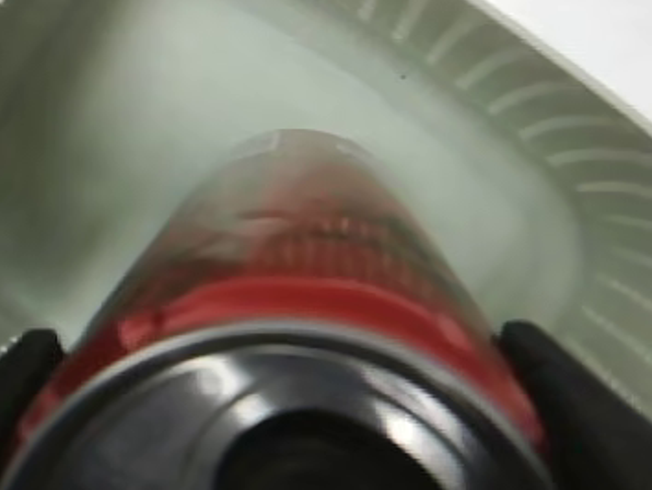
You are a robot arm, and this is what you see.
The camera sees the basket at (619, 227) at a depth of 254 millimeters.
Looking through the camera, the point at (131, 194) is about 268 millimeters away.
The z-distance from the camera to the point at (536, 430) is 88 millimeters.
